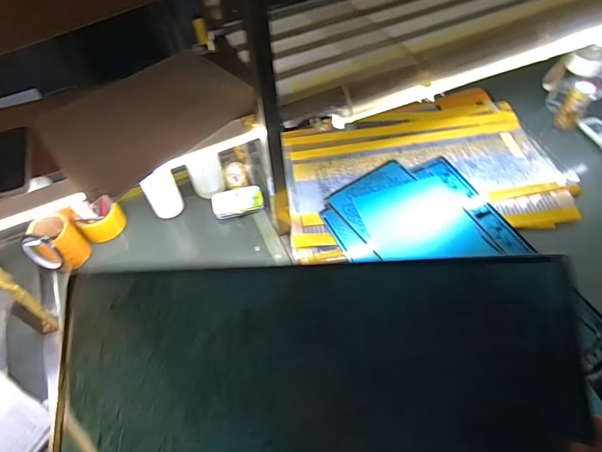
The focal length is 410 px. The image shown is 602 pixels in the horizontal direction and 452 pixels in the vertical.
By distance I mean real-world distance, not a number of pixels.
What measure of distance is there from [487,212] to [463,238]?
88 mm

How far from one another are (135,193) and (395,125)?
0.660 meters

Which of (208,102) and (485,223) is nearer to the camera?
(208,102)

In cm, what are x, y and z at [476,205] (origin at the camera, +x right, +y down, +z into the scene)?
(38.5, -4.4, 92.2)

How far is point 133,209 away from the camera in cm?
90.9

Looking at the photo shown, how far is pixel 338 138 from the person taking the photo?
1037 millimetres

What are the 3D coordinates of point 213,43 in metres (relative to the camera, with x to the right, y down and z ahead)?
(-0.172, -0.353, 0.792)

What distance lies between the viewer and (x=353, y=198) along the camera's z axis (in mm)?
917

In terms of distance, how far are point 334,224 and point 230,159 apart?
325 mm

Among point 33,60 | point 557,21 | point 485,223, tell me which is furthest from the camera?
point 33,60

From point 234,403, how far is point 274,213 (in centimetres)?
47.0

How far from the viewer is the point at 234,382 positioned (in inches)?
16.73

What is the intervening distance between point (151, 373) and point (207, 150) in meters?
0.557

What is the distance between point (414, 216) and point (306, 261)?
26.0cm

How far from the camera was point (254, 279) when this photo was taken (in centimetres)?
43.9

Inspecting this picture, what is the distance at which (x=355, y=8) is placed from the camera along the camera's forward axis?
0.828 metres

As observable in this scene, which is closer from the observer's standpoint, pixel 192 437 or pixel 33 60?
pixel 192 437

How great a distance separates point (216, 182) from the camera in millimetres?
918

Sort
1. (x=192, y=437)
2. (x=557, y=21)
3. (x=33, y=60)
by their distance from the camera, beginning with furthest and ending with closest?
1. (x=33, y=60)
2. (x=557, y=21)
3. (x=192, y=437)

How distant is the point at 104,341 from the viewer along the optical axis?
41.4cm

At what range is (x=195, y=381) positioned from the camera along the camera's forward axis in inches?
16.35

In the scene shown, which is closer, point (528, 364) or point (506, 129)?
point (528, 364)

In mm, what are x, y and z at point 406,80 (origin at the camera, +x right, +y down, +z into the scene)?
(181, -250, 721)
